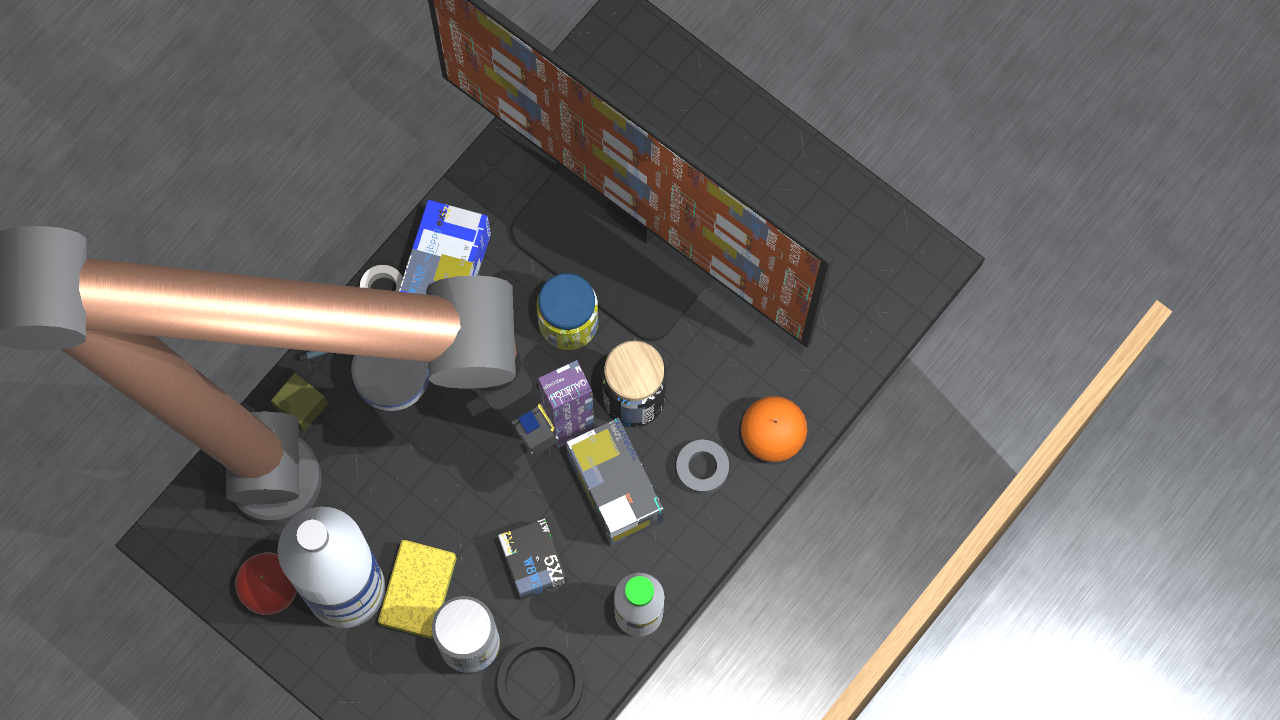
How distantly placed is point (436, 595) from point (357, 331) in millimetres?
640

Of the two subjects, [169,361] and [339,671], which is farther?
[339,671]

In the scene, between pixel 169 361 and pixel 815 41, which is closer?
pixel 169 361

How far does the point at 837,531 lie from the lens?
3595mm

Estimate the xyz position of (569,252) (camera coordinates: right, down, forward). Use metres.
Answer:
(-0.080, -0.122, 2.926)

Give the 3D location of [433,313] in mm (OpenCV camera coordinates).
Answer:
(-182, -41, 2269)

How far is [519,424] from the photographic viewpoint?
8.111 feet

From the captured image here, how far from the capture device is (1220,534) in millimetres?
3596

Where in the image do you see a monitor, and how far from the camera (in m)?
[625,190], 2.762 m

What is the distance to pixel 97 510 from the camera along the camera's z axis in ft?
11.800

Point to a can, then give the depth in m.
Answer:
(466, 634), 2.701 m

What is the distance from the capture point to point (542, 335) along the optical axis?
2.904 m

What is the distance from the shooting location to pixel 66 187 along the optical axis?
3.717 m

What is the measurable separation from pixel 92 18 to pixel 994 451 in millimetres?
1453

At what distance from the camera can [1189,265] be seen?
3.696 metres

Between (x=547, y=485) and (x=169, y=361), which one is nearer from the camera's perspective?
(x=169, y=361)

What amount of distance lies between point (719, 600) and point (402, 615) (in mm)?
853

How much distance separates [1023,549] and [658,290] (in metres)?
0.914

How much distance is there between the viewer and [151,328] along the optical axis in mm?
2151
